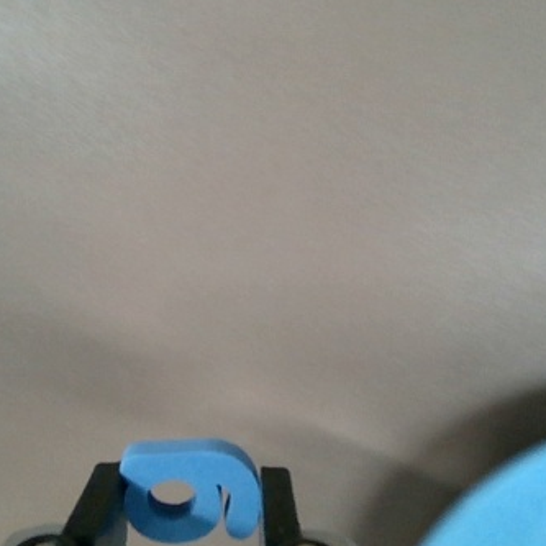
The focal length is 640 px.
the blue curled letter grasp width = 3.3 cm
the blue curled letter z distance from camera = 14.9 cm
